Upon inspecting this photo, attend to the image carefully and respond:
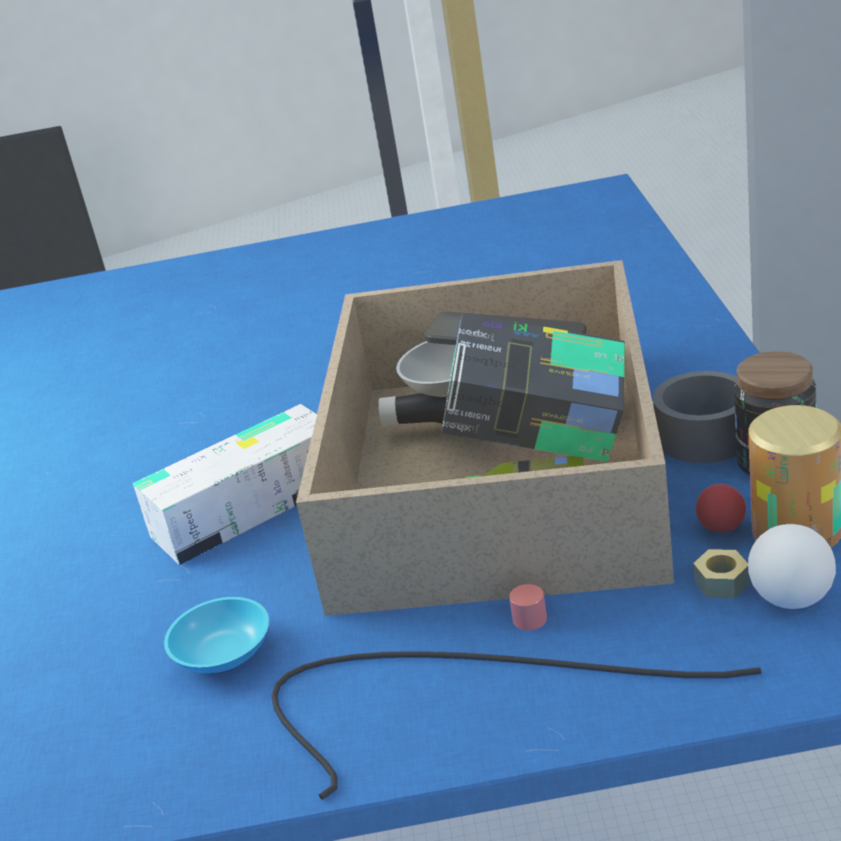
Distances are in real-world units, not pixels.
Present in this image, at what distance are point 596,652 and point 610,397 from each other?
23.8cm

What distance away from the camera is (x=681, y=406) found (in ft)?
4.17

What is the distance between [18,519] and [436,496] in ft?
1.71

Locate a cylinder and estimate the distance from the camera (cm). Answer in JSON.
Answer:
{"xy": [528, 607], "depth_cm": 103.0}

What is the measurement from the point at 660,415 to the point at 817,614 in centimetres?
27.7

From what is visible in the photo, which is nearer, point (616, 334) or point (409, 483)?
point (409, 483)

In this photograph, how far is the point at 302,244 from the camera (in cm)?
186.0

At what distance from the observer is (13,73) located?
13.211 ft

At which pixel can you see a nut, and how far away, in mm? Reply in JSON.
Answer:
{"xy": [721, 573], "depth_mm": 1034}

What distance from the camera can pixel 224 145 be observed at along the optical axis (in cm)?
439.4

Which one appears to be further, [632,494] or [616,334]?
[616,334]

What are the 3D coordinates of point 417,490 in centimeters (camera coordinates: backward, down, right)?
(-103.0, 5.7, -0.2)

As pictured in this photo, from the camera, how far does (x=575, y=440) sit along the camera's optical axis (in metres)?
1.15

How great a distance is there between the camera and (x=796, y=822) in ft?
6.20

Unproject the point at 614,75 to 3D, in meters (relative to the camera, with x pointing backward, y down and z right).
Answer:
(-4.896, -1.331, 0.747)

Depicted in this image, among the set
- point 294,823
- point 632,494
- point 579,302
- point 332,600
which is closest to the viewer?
point 294,823

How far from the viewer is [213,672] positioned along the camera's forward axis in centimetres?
104.1

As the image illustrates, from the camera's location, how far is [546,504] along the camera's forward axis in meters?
1.03

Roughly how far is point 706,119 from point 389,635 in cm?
393.8
